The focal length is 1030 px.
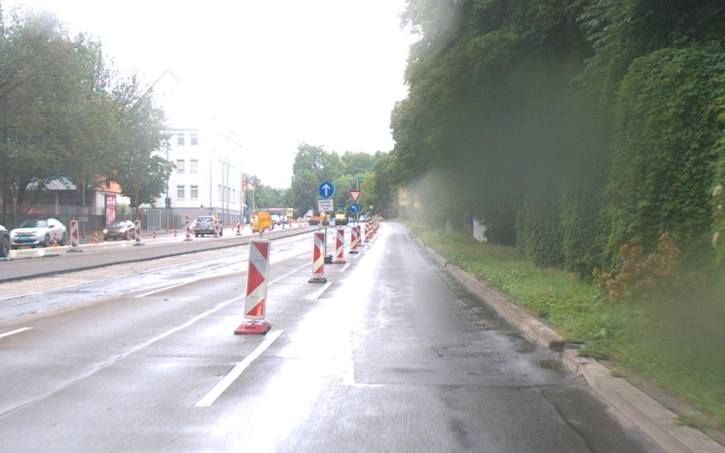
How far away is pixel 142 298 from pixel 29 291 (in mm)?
3668

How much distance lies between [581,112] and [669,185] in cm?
538

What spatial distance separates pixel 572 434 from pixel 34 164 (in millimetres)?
57338

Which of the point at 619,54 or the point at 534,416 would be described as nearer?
the point at 534,416

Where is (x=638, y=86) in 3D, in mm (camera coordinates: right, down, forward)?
(4907, -2365, 18139)

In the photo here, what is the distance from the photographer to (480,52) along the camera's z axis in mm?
29697

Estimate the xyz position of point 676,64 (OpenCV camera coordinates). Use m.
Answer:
(5.48, -2.70, 17.82)

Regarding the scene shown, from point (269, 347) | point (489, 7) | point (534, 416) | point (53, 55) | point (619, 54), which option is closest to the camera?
point (534, 416)

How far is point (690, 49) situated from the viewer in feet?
59.2

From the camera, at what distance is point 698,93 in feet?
57.4

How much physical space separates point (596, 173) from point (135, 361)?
1355cm

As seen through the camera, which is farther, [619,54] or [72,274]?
[72,274]

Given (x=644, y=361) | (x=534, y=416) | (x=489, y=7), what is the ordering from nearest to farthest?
1. (x=534, y=416)
2. (x=644, y=361)
3. (x=489, y=7)

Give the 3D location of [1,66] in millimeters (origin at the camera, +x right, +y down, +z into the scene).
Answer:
(-20677, -8735, 60329)

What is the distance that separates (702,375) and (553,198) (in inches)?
789

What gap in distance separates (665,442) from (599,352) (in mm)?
3726

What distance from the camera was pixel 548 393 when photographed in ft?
30.2

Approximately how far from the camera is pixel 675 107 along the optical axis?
17587 millimetres

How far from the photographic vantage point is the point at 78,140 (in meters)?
64.3

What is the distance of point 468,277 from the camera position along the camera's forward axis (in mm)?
27050

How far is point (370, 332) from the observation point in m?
14.6

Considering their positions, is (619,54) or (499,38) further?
(499,38)

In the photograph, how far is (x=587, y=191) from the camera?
22602mm
